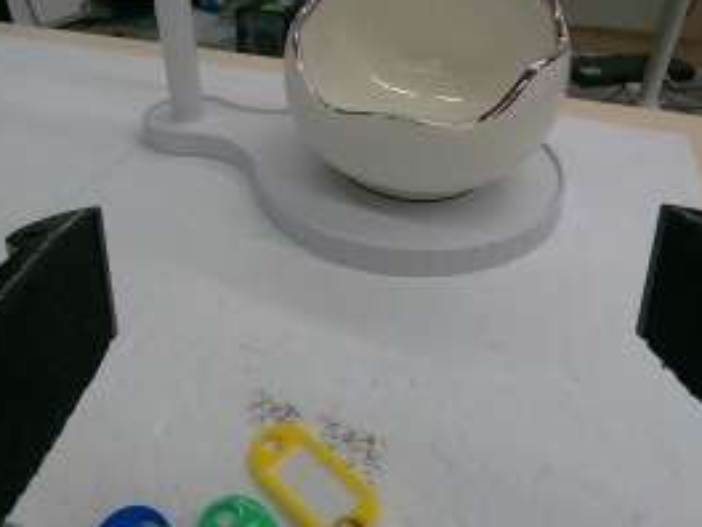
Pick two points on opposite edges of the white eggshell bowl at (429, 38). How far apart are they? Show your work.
Real size ≈ 12.4 cm
Edges: (285, 70), (567, 70)
Size in pixels = 567 - 285 = 282 px
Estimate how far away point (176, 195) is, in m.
0.318
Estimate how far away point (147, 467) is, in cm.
18.6
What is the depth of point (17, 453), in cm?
6.8
